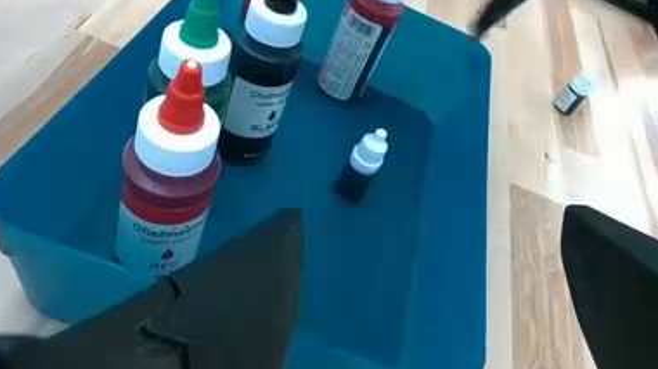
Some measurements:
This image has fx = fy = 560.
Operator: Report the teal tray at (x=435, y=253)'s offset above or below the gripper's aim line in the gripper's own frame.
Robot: For the arm to point straight at the teal tray at (x=435, y=253), its up/down shift in gripper coordinates is 10.8 cm down.
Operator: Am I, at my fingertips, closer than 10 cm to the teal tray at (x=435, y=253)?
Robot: no
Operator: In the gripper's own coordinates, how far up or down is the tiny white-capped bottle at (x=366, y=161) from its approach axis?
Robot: For the arm to point straight at the tiny white-capped bottle at (x=366, y=161), its up/down shift in the gripper frame is 6.3 cm down.
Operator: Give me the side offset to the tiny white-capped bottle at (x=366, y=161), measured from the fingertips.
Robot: For the tiny white-capped bottle at (x=366, y=161): 2.2 cm to the left.
